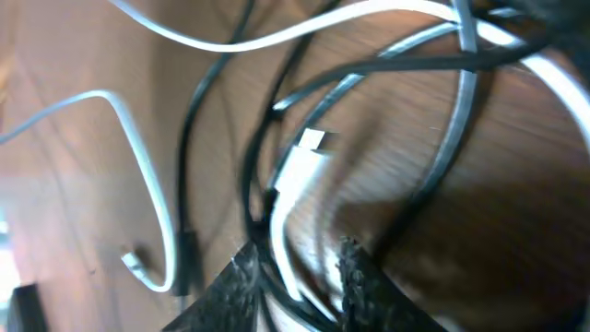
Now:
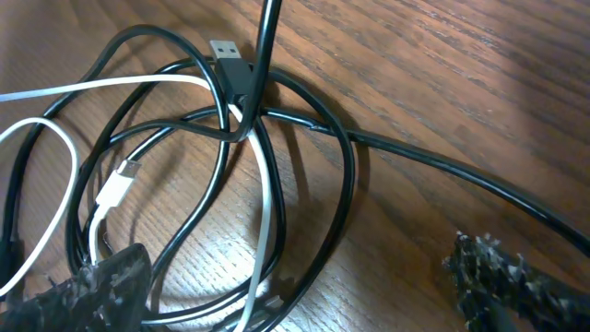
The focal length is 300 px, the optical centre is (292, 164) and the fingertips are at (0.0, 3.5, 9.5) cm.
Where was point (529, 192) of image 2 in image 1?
out of view
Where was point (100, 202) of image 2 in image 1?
[280, 190]
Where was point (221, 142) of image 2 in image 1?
[461, 75]
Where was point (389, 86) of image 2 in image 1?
out of view
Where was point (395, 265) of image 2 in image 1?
out of view
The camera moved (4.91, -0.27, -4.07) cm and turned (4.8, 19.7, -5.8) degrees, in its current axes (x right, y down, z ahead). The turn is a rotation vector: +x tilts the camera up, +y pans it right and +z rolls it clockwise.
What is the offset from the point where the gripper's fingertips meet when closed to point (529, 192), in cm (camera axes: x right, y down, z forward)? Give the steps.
Match in image 1: out of view, so can't triangulate
Depth ≈ 10.4 cm
Right of the camera = (x - centre x) * depth / focal length = (529 - 292) * 10.4 / 300 = 8.2 cm
Down from the camera = (y - centre y) * depth / focal length = (192 - 164) * 10.4 / 300 = 1.0 cm
From the fingertips = (right, down, depth) - fingertips = (8.2, 1.0, 10.4) - (0.0, 3.5, 9.5) = (8.2, -2.5, 0.9) cm
Would closing now pinch that exact spot? no
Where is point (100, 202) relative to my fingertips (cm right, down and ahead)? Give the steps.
Match in image 1: (280, 190)
Lens distortion: small
Without the rotation = (280, 190) rotated by (-4.8, -19.7, 5.8) degrees = (166, 212)
Disparity in x = 166 - 100 = 66 px
Pixels from centre = 166 - 292 = -126 px
Depth = (focal length * move right - pixels from centre * move ahead) / disparity = (300 * 4.91 - (-126) * (-4.07)) / 66 = (1473 - 512.82) / 66 = 960.18 / 66 = 14.5 cm
Right of the camera = (x - centre x) * depth / focal length = (100 - 292) * 14.5 / 300 = -9.3 cm
Down from the camera = (y - centre y) * depth / focal length = (202 - 164) * 14.5 / 300 = 1.8 cm
From the fingertips = (right, down, depth) - fingertips = (-9.3, 1.8, 14.5) - (0.0, 3.5, 9.5) = (-9.3, -1.7, 5.0) cm
Would closing now pinch that exact spot? no
